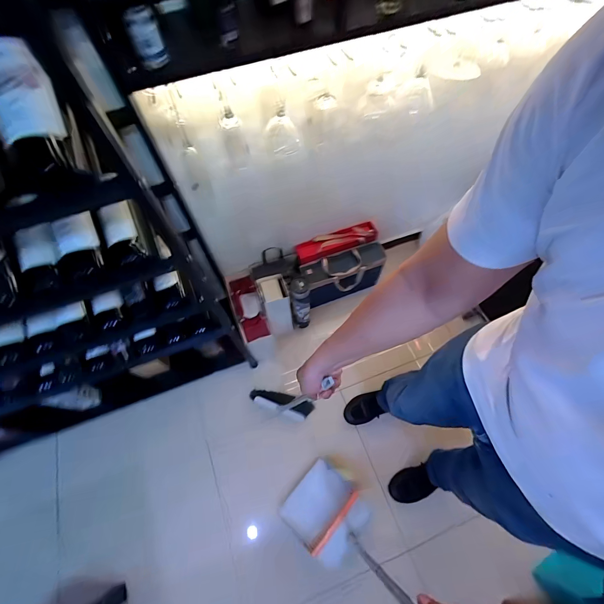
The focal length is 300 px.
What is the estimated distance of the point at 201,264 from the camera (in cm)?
119.2

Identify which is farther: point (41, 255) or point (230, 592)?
point (230, 592)

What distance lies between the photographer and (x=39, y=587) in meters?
1.07

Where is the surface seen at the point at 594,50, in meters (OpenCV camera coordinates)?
(0.167, -0.144, 0.172)

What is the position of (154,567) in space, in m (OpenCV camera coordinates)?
(-0.562, 1.012, 1.151)

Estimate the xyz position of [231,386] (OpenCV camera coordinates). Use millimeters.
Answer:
(-321, 387, 1373)

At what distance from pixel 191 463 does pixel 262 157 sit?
50.40 inches

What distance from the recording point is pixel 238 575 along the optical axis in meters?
1.16

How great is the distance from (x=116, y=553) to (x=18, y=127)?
144.3 cm

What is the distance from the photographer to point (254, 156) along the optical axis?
0.81 meters

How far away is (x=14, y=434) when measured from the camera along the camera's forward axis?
126.9 centimetres

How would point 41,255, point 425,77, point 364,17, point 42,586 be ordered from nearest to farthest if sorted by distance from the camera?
point 41,255 < point 364,17 < point 425,77 < point 42,586

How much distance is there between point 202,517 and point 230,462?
0.888 feet

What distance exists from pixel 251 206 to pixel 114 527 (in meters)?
1.34

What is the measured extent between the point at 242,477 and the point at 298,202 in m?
1.13

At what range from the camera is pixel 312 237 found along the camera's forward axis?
1.32 m

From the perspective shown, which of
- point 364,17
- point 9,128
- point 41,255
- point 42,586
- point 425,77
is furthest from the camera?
point 42,586

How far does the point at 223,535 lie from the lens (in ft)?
4.04

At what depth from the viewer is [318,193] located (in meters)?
1.09

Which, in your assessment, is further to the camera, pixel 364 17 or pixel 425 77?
pixel 425 77

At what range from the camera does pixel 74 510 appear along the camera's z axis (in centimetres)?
117.2

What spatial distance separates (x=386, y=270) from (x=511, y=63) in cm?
99.6

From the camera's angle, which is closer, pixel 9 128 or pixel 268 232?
pixel 9 128
